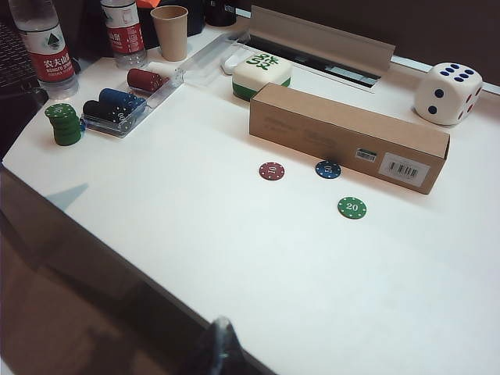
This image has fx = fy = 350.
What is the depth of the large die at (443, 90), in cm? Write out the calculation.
Actual span ≈ 10.0 cm
Edges: (422, 80), (473, 106)
Span in pixels = √((473 − 422)² + (106 − 80)²) = 57 px
Depth = focal length × actual span ÷ span in pixels = 350 × 10.0 ÷ 57 = 61.4 cm
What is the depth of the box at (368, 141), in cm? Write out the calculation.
Actual span ≈ 28.9 cm
Edges: (251, 102), (442, 166)
Span in pixels = √((442 − 251)² + (166 − 102)²) = 201 px
Depth = focal length × actual span ÷ span in pixels = 350 × 28.9 ÷ 201 = 50.3 cm
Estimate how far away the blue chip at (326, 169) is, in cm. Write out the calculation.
Actual span ≈ 3.7 cm
Edges: (316, 169), (340, 169)
Span in pixels = 340 − 316 = 24 px
Depth = focal length × actual span ÷ span in pixels = 350 × 3.7 ÷ 24 = 54.0 cm
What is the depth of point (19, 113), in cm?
34.8
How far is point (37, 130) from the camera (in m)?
0.595
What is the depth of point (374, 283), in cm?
41.1
